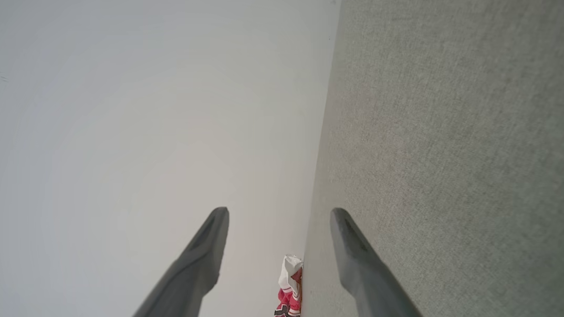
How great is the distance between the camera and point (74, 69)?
53.1cm

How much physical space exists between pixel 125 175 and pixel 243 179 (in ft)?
0.973

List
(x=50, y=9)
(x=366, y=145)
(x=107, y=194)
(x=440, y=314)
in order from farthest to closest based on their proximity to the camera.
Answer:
(x=107, y=194), (x=50, y=9), (x=366, y=145), (x=440, y=314)

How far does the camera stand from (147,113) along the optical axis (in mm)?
585

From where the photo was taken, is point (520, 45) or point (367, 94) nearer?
point (520, 45)

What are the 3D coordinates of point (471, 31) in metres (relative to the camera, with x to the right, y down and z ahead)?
(0.094, -0.063, 0.131)

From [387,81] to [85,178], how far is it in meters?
0.735

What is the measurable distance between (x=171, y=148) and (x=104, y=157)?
167 mm

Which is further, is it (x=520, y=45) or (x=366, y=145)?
(x=366, y=145)

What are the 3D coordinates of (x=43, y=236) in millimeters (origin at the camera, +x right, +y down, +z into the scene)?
(-688, 226, 715)

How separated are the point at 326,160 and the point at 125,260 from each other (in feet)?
2.461

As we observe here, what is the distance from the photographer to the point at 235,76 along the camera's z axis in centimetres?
57.0

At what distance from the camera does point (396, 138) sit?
19.2cm

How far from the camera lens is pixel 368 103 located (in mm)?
235

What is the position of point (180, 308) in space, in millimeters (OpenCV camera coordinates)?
(-27, 40, 67)

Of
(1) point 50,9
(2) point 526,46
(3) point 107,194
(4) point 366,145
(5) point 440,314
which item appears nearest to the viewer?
(2) point 526,46

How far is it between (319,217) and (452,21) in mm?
303

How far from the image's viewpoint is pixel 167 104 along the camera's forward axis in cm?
58.2

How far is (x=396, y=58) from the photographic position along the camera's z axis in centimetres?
19.5

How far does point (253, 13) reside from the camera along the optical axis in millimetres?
523

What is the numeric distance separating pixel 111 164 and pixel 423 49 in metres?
0.693

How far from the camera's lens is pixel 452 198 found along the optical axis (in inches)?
5.61

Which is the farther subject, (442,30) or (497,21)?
(442,30)
